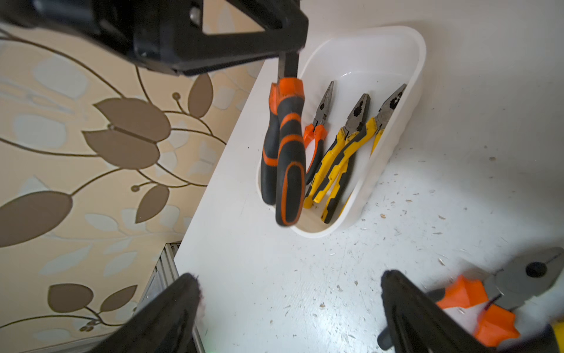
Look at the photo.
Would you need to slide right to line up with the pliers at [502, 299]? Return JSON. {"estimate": true}
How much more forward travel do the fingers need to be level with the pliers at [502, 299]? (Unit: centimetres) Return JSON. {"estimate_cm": 3.4}
